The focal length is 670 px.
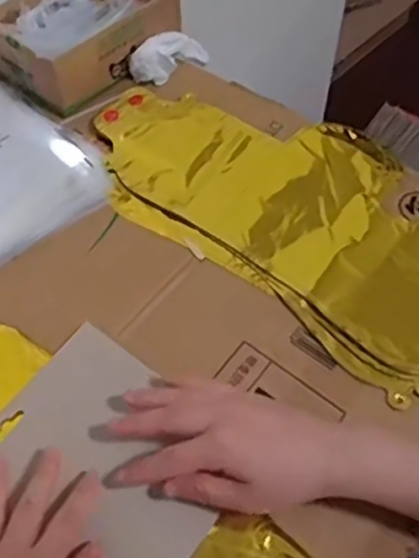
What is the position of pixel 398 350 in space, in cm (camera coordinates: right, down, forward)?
(14.1, 5.2, 52.7)

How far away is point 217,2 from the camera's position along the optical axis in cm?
142.6

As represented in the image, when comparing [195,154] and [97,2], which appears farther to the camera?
[97,2]

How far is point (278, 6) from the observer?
141.7 cm

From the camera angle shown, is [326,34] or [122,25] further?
[326,34]

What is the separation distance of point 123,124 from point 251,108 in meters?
0.137

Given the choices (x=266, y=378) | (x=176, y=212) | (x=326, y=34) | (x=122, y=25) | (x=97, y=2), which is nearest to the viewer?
(x=266, y=378)

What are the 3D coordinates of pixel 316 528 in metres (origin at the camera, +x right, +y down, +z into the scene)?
(0.068, 0.159, 0.458)

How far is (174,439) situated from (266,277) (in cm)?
17.2

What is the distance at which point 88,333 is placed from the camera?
520mm

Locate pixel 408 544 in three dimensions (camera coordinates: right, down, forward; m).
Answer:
(0.126, 0.168, 0.460)

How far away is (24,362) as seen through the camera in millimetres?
512

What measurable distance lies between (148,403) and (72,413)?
0.216 ft

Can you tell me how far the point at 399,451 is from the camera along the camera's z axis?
432mm

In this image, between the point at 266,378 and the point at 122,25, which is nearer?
the point at 266,378

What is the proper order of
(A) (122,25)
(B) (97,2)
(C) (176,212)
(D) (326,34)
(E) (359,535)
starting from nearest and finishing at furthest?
(E) (359,535) < (C) (176,212) < (A) (122,25) < (B) (97,2) < (D) (326,34)

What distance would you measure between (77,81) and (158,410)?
356 millimetres

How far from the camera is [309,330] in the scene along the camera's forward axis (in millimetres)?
538

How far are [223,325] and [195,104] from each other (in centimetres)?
26.1

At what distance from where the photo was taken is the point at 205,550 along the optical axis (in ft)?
1.465

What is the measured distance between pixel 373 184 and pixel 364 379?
190 mm

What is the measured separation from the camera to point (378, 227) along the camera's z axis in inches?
23.11

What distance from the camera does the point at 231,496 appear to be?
43.1 cm
